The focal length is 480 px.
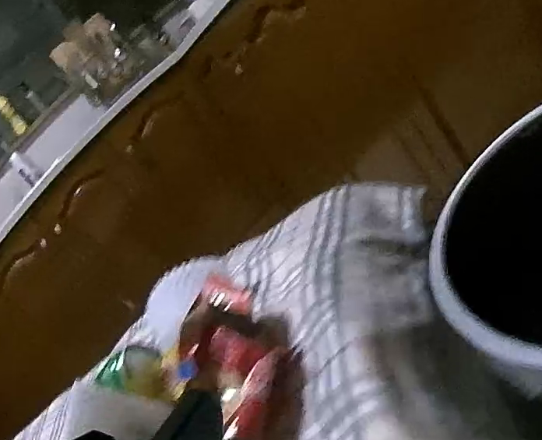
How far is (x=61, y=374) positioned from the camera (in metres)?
1.50

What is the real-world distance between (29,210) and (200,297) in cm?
133.0

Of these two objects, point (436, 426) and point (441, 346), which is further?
point (441, 346)

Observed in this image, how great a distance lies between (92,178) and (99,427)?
1339mm

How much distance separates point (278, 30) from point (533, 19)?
597mm

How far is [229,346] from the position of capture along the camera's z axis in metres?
0.29

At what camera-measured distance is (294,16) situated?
89.2 cm

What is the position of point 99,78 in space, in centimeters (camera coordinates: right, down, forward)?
(-72.2, -57.1, 181.8)

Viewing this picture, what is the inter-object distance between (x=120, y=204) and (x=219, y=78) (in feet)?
1.70

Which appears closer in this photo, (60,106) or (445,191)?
(445,191)

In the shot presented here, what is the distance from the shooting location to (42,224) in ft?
4.81

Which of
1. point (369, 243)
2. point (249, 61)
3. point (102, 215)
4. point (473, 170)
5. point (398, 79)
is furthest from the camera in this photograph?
point (102, 215)

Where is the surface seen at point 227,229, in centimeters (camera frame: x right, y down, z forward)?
(-15.3, 3.1, 169.2)

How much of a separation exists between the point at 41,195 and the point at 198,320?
53.74 inches

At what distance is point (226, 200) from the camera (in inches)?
66.20

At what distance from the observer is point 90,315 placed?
153.8 centimetres

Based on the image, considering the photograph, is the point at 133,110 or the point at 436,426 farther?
the point at 133,110

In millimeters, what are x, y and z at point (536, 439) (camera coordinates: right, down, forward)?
(125, 107, 189)

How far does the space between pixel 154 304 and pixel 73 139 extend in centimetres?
173.2

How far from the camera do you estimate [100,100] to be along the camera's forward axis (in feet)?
6.04

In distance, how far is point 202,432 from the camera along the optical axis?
104 mm

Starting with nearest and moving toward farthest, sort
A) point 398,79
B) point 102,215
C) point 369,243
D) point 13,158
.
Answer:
1. point 369,243
2. point 398,79
3. point 102,215
4. point 13,158

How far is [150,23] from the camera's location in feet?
6.13
